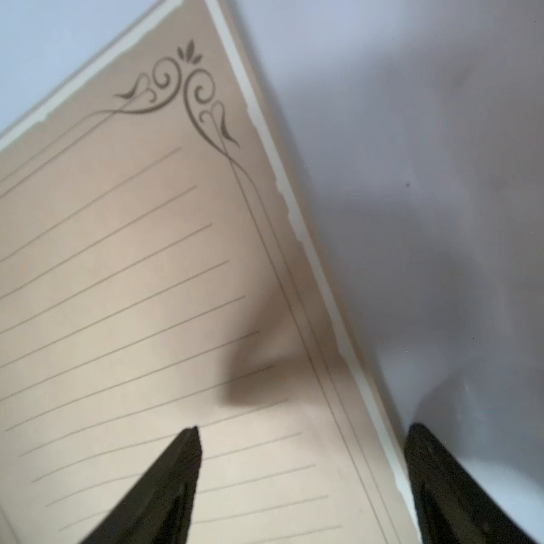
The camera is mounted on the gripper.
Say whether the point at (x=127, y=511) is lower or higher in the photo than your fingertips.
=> In the photo, the point at (x=127, y=511) appears lower than the fingertips.
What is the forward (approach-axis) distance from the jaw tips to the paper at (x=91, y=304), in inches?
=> It's 1.2 inches.
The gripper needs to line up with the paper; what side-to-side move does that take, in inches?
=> From here, 3.0 inches left.
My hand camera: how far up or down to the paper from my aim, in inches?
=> Target offset 1.1 inches up.
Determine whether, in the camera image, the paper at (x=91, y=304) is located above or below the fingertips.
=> The paper at (x=91, y=304) appears above the fingertips in the camera image.
